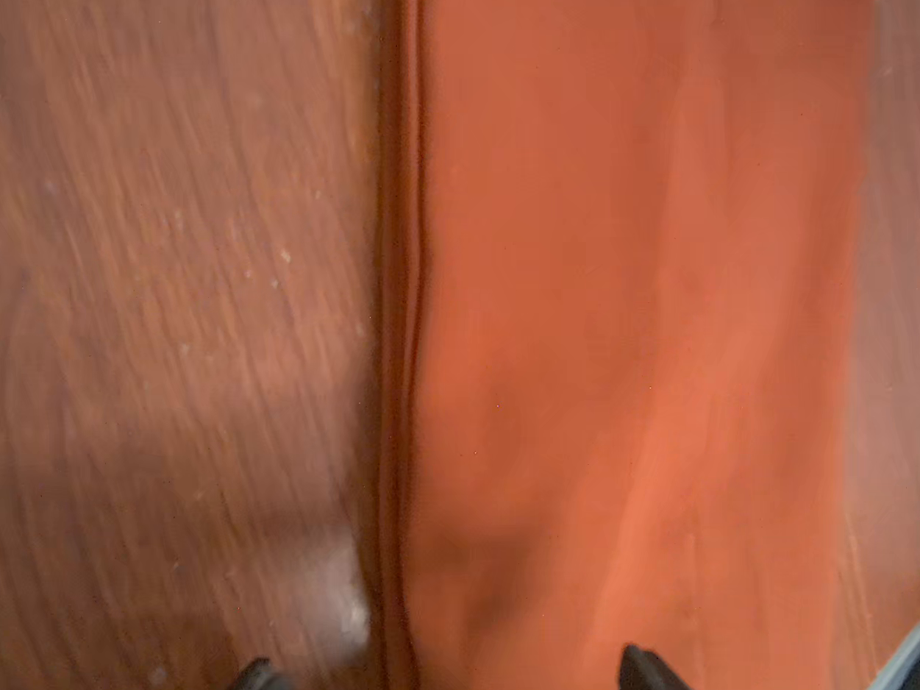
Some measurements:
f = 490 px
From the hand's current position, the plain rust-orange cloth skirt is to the right.
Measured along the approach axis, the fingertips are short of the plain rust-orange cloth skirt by 114 mm.
